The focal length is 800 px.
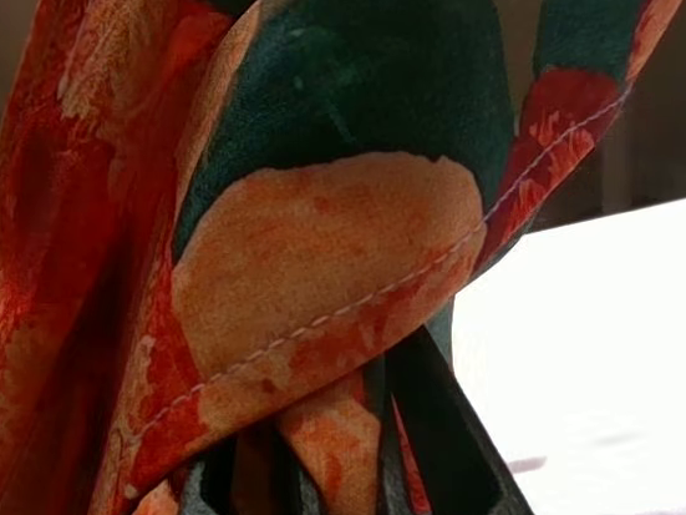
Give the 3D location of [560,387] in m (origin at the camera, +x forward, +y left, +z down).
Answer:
(0.528, -0.137, 0.084)

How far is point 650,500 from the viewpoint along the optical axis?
0.458 m

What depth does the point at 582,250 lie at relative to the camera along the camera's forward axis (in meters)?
0.619

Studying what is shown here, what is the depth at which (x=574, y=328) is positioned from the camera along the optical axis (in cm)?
56.3

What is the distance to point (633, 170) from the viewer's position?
1537 mm

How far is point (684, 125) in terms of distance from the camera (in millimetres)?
1461

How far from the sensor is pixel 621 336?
549mm

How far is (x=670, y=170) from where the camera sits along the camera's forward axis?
1.514 metres

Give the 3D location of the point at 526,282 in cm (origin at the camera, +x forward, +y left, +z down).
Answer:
(60.6, -13.1, 1.9)

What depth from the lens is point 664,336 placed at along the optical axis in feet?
1.778

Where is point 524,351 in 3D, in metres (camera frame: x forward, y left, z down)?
(0.556, -0.120, 0.064)

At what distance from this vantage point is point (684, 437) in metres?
0.484
